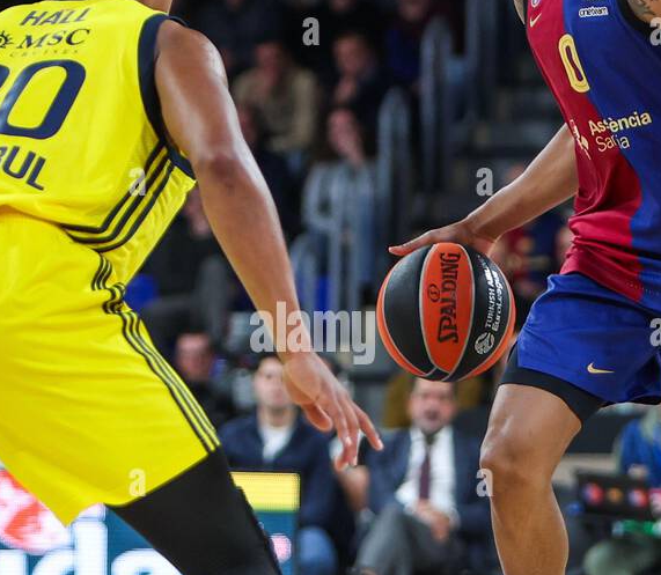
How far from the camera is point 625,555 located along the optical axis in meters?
11.4

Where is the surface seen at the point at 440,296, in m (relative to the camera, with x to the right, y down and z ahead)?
(0.26, 0.02, 5.83)

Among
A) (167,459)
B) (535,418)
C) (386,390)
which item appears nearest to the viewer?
(167,459)

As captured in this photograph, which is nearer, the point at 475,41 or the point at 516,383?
the point at 516,383

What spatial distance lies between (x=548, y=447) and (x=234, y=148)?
1447 mm

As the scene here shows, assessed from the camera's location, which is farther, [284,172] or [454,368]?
[284,172]

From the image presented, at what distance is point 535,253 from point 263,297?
10625 millimetres

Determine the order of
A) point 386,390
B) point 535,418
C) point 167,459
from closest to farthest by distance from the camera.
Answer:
point 167,459 → point 535,418 → point 386,390

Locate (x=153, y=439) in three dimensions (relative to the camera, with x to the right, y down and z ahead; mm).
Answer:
(-296, 253, 4085)

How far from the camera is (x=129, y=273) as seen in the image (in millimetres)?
4315

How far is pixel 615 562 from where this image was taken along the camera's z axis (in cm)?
1132

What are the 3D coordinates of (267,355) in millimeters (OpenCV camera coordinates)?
(-338, 369, 13228)

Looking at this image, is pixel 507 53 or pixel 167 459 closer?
pixel 167 459

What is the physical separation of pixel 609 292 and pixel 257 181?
151cm

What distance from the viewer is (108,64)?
4263 mm

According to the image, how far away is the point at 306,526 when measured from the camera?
1189 centimetres

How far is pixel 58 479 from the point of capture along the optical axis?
13.6 feet

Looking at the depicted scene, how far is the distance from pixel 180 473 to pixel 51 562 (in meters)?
7.27

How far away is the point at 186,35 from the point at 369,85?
11.6 m

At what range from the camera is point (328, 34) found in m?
16.3

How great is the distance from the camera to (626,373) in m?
5.38

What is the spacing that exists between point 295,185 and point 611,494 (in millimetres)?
4551

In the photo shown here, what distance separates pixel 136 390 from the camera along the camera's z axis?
13.5 feet
